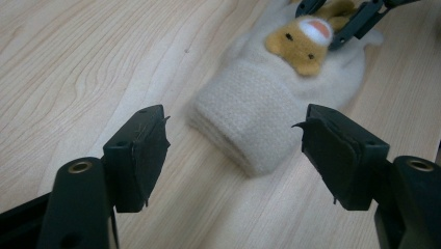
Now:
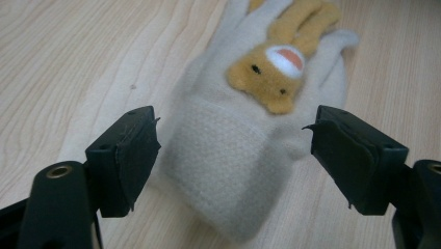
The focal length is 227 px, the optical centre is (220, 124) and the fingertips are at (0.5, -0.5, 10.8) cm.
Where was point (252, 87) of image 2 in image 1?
[285, 51]
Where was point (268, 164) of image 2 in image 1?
[291, 117]
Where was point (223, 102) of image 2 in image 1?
[261, 64]
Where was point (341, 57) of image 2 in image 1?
[363, 51]
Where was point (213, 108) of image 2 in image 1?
[254, 68]
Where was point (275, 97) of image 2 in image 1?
[303, 60]
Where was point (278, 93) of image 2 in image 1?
[306, 58]
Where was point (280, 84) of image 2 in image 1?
[308, 49]
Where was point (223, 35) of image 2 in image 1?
[266, 19]
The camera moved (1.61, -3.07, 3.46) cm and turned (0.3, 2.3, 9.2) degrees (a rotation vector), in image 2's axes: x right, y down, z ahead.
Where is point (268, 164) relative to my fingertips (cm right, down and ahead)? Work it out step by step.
Same point in image 1: (291, 117)
Lens distortion: small
Without the rotation = (291, 117) rotated by (-0.3, -2.3, -9.2) degrees = (279, 108)
Disparity in y = 108 - 164 = -56 px
Pixels from centre = 108 - 124 = -16 px
Depth = (focal length · move down - pixels from centre · move ahead) / disparity = (227 · (-3.07) - (-16) · 3.46) / (-56) = (-696.89 - (-55.36)) / (-56) = -641.53 / (-56) = 11.5 cm
Right of the camera = (x - centre x) · depth / focal length = (268 - 220) · 11.5 / 227 = 2.4 cm
Down from the camera = (y - centre y) · depth / focal length = (164 - 124) · 11.5 / 227 = 2.0 cm
Offset = (right, down, depth) - fingertips = (2.4, 2.0, 11.5) - (0.5, -0.5, 10.8) = (1.9, 2.5, 0.7) cm
Is that point where the fingertips would close? no
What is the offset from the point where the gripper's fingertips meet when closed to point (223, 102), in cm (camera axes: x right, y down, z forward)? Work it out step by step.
Same point in image 1: (261, 64)
Lens distortion: small
Without the rotation = (261, 64) rotated by (-0.3, -2.3, -9.2) degrees = (242, 61)
Disparity in y = 61 - 102 = -41 px
Pixels from centre = 61 - 124 = -63 px
Depth = (focal length · move down - pixels from centre · move ahead) / disparity = (227 · (-3.07) - (-63) · 3.46) / (-41) = (-696.89 - (-217.98)) / (-41) = -478.91 / (-41) = 11.7 cm
Right of the camera = (x - centre x) · depth / focal length = (223 - 220) · 11.7 / 227 = 0.2 cm
Down from the camera = (y - centre y) · depth / focal length = (102 - 124) · 11.7 / 227 = -1.1 cm
Offset = (right, down, depth) - fingertips = (0.2, -1.1, 11.7) - (0.5, -0.5, 10.8) = (-0.3, -0.6, 0.9) cm
Is that point where the fingertips would close? maybe
